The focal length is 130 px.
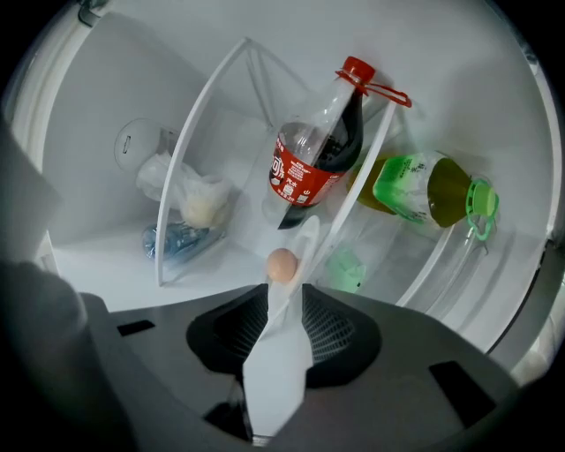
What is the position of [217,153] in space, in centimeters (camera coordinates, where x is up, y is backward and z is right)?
(22.9, -37.8, -21.3)

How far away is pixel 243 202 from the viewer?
0.414 meters

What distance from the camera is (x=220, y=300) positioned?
0.066 m

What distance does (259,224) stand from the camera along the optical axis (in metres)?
0.427

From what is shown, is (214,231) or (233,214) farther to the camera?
(233,214)

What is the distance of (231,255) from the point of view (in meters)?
0.377

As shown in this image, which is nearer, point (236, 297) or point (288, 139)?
point (236, 297)

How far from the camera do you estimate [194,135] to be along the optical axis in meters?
0.317

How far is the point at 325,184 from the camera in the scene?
157 millimetres

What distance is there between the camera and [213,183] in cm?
26.3

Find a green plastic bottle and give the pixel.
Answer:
[425,191]

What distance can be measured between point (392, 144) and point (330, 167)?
156 millimetres

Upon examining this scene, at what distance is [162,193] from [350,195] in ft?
0.709

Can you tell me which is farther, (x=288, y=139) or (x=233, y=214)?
(x=233, y=214)

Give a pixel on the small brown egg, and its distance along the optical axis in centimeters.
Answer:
(281, 264), 15.7 centimeters

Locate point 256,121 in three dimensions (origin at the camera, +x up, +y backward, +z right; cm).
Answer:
(31.7, -35.0, -8.3)

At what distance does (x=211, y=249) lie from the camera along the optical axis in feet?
1.142

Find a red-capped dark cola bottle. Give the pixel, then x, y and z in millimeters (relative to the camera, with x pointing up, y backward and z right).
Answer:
[313, 168], at (60, -137, 33)

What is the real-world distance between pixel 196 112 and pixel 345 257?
15.68 inches

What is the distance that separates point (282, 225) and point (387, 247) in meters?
0.362
